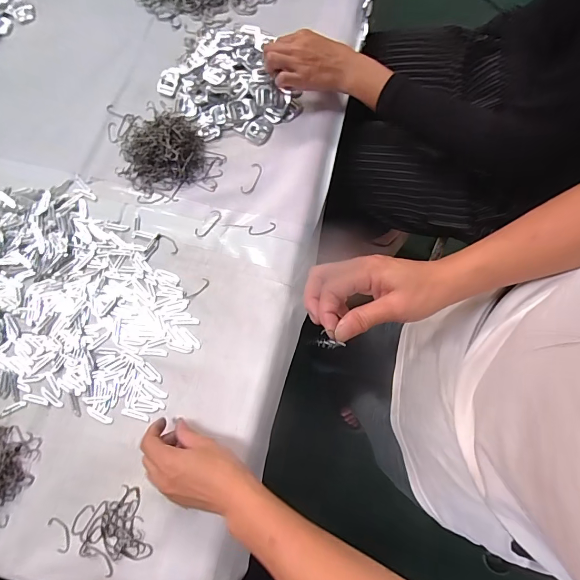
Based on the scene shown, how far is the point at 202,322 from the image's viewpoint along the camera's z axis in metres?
0.48

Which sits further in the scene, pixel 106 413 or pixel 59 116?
pixel 59 116

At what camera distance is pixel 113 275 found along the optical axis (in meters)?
0.49

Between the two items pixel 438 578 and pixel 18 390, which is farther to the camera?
pixel 438 578

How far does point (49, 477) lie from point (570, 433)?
1.650 ft

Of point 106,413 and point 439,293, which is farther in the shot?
point 106,413

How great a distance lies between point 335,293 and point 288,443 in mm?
871

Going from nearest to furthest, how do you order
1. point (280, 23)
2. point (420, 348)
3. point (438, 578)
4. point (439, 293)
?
point (439, 293) < point (420, 348) < point (280, 23) < point (438, 578)

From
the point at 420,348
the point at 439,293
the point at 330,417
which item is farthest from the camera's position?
the point at 330,417

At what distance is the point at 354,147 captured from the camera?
595 mm

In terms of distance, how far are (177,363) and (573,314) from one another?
0.39 meters

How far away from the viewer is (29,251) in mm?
498

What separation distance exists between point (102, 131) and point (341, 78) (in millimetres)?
343

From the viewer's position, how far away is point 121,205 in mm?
515

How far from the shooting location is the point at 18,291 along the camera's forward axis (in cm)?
48.8

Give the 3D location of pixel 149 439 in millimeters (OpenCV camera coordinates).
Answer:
(-144, 152, 386)

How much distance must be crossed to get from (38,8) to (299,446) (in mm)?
1083

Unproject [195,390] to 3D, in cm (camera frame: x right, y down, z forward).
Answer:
(-11.4, 12.0, 45.4)

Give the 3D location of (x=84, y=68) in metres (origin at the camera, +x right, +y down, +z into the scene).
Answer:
(-0.315, -0.339, 0.580)

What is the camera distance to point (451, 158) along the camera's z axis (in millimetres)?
525

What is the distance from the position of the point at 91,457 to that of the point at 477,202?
0.60m

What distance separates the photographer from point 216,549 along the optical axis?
0.42 m

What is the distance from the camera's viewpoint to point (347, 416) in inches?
44.98
